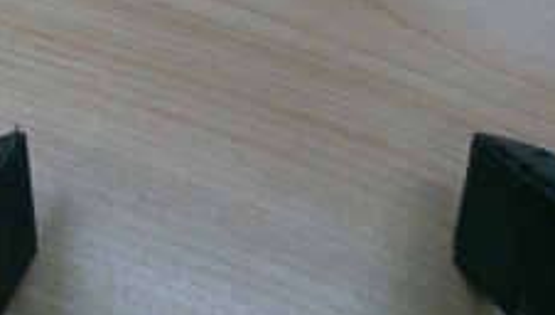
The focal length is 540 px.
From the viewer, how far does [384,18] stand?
131 mm

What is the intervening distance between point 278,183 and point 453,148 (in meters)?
0.038

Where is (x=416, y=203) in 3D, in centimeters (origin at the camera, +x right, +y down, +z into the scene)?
(2.7, 0.9, 11.2)

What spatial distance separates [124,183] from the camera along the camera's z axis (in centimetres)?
10.5

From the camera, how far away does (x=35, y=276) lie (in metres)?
0.095

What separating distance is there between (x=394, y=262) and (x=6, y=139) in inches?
2.88

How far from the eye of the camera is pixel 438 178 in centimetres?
11.5

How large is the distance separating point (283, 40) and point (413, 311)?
0.063 m

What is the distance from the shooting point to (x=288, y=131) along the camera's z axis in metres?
0.115

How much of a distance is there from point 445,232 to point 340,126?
0.096 feet

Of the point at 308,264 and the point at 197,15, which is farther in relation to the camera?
the point at 197,15

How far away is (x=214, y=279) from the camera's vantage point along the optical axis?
0.100m

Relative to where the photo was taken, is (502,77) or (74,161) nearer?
(74,161)

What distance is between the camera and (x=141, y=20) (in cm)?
12.2

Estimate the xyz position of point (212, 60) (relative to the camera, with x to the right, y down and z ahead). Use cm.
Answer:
(-1.5, -2.2, 12.0)

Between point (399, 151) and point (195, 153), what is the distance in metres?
0.043

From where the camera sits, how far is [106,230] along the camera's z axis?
0.101 meters

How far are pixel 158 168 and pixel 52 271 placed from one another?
0.028 m

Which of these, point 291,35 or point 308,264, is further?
point 291,35

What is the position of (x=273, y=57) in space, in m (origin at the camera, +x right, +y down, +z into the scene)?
(-0.001, -0.023, 0.122)

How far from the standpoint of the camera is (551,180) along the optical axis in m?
0.076
